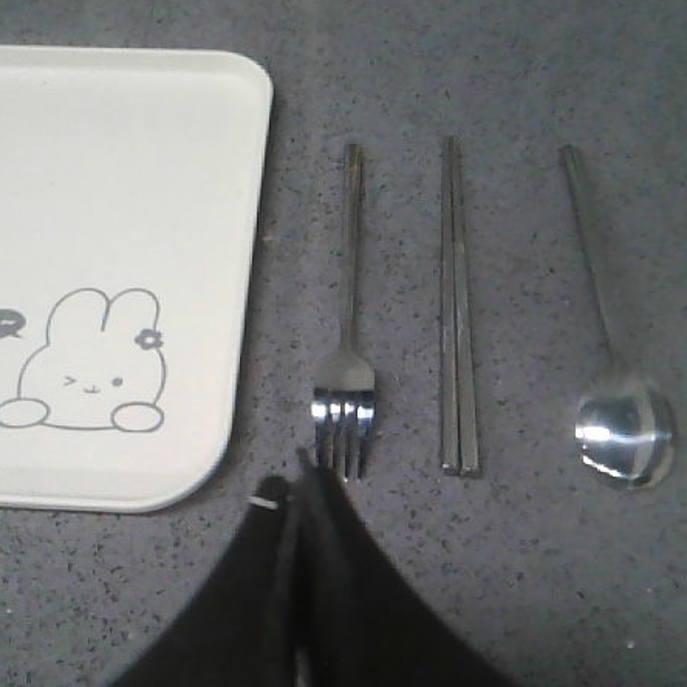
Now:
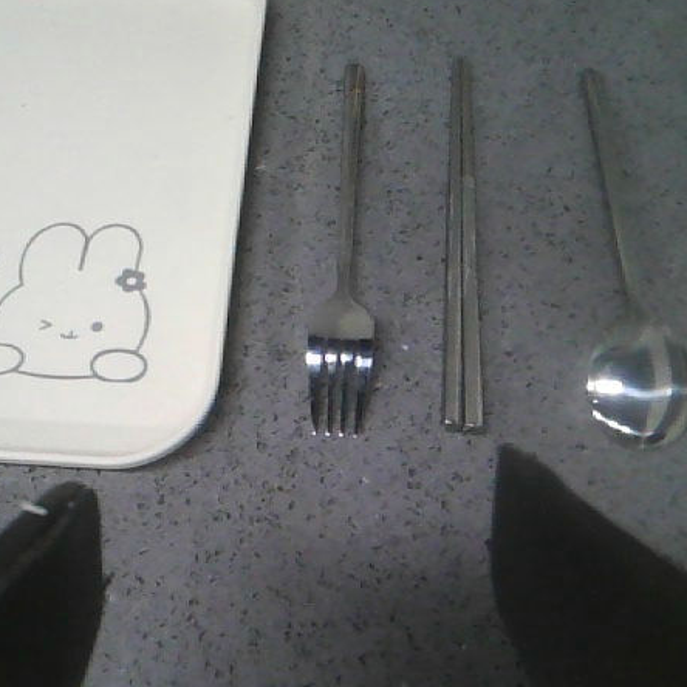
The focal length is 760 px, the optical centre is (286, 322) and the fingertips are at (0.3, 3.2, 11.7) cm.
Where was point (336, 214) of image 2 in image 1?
[337, 277]
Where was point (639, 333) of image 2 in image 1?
[624, 383]
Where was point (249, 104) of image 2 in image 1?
[257, 181]
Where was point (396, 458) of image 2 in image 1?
[398, 501]
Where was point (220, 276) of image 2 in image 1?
[231, 335]
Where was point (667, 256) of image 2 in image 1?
[647, 312]
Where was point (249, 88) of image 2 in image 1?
[257, 167]
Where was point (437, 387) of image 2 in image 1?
[435, 434]
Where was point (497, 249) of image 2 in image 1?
[488, 308]
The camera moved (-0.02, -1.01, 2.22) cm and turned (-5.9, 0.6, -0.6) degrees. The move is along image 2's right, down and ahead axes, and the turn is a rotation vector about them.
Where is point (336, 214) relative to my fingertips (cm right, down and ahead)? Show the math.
In image 1: (337, 277)
Lens distortion: small
Without the rotation = (337, 277) rotated by (5.9, -0.6, 0.6) degrees = (330, 198)
Disparity in y = 198 − 214 = -16 px
Pixels from centre = 198 − 322 = -124 px
Depth = (focal length × move down − pixels from centre × move ahead) ÷ disparity = (760 × (-1.01) − (-124) × 2.22) ÷ (-16) = (-767.6 − (-275.28)) ÷ (-16) = -492.32 ÷ (-16) = 30.8 cm
Right of the camera = (x − centre x) × depth ÷ focal length = (336 − 286) × 30.8 ÷ 760 = 2.0 cm
Down from the camera = (y − centre y) × depth ÷ focal length = (214 − 322) × 30.8 ÷ 760 = -4.4 cm
Offset = (right, down, depth) − fingertips = (2.0, -4.4, 30.8) − (0.3, 3.2, 11.7) = (1.7, -7.6, 19.1) cm
Between the fingers? no
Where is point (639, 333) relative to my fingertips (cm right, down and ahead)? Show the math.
In image 1: (624, 383)
Lens distortion: small
Without the rotation = (624, 383) rotated by (5.9, -0.6, 0.6) degrees = (613, 308)
Disparity in x = 613 − 639 = -26 px
Pixels from centre = 613 − 286 = 327 px
Depth = (focal length × move right − pixels from centre × move ahead) ÷ disparity = (760 × (-0.02) − 327 × 2.22) ÷ (-26) = (-15.2 − 725.94) ÷ (-26) = -741.14 ÷ (-26) = 28.5 cm
Right of the camera = (x − centre x) × depth ÷ focal length = (639 − 286) × 28.5 ÷ 760 = 13.2 cm
Down from the camera = (y − centre y) × depth ÷ focal length = (333 − 322) × 28.5 ÷ 760 = 0.4 cm
Offset = (right, down, depth) − fingertips = (13.2, 0.4, 28.5) − (0.3, 3.2, 11.7) = (12.9, -2.8, 16.8) cm
Between the fingers? no
